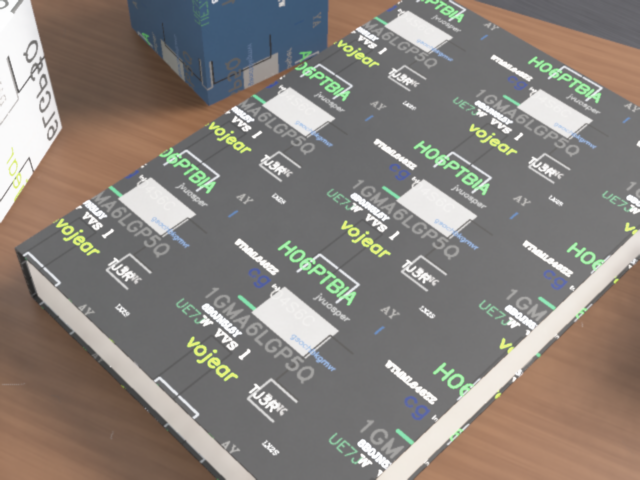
**Question:** Quick one: the spot at (115, 426) nearer the lens than the spot at (297, 97)?
**Answer:** Yes.

**Question:** Depth estimate for the spot at (95, 416), please. No need to be exact.
**Answer:** Approximately 37 cm.

**Question:** In this picture, how far from the camera is the spot at (213, 422)? No need to be exact.
**Answer:** Approximately 33 cm.

**Question:** Give the depth of the spot at (492, 305) relative to the camera. No need to be exact.
**Answer:** Approximately 36 cm.

**Question:** Find the depth of the spot at (103, 255). No need to be exact.
**Answer:** Approximately 38 cm.

